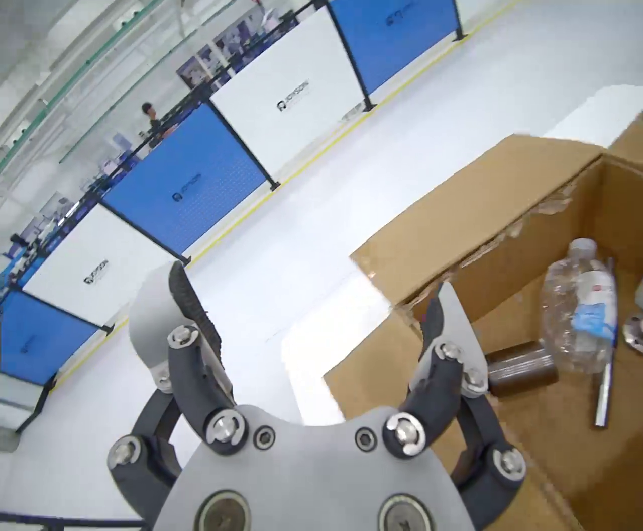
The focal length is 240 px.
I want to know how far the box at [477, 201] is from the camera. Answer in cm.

30.5

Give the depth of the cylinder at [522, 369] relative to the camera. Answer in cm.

27.5

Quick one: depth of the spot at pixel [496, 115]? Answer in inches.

62.7

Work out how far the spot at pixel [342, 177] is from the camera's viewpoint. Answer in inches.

84.3

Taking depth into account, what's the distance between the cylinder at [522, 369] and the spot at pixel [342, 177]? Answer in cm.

209.8

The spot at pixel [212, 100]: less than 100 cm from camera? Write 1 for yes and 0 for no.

0

